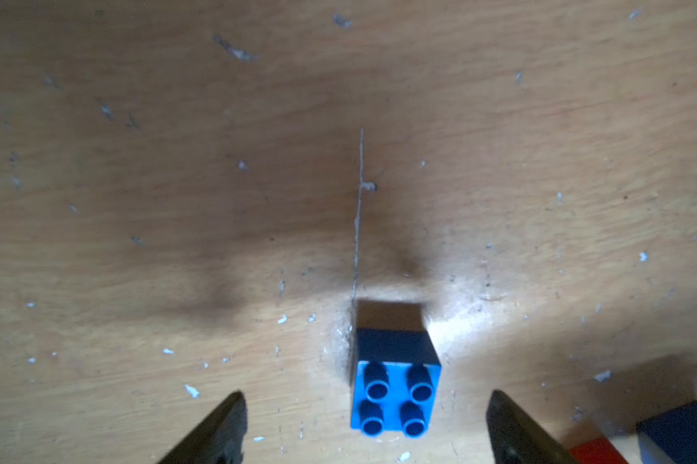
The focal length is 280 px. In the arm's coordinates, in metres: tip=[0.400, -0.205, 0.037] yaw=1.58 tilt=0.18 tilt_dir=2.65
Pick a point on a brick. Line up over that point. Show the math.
Brick: at (396, 399)
Where the gripper would land: (355, 386)
Error right in the image ≈ 0.016 m
Error up in the image ≈ -0.005 m
Image right, in the arm's axes = (cos(yaw), sin(yaw)) = (cos(1.58), sin(1.58)) = (-0.009, 1.000)
Image up, in the arm's axes = (-sin(yaw), cos(yaw)) = (-1.000, -0.009)
Move = error right × image right + error up × image up = 0.016 × (-0.009, 1.000) + (-0.005) × (-1.000, -0.009) = (0.005, 0.016) m
Goal = tip + move = (0.400, -0.205) + (0.005, 0.016) = (0.405, -0.189) m
Length of the move = √(0.005² + 0.016²) = 0.017 m
Lined up already (within 0.02 m)? 0.017 < 0.02, so yes
